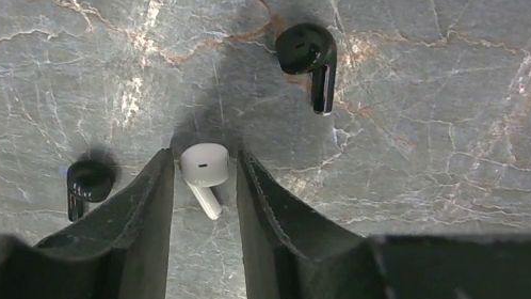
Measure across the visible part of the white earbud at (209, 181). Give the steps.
Actual size ≈ 1.4 cm
Opposite edges: (186, 181), (225, 181)
Apparent size = 225 − 186 = 39 px
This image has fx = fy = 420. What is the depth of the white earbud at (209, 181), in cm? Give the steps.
Depth = focal length × actual size / apparent size = 420 × 1.4 / 39 = 15.1 cm
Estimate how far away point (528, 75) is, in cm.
12.9
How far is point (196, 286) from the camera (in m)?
0.175
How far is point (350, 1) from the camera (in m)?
0.129
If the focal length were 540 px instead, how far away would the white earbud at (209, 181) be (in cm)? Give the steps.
Depth = focal length × actual size / apparent size = 540 × 1.4 / 39 = 19.4 cm
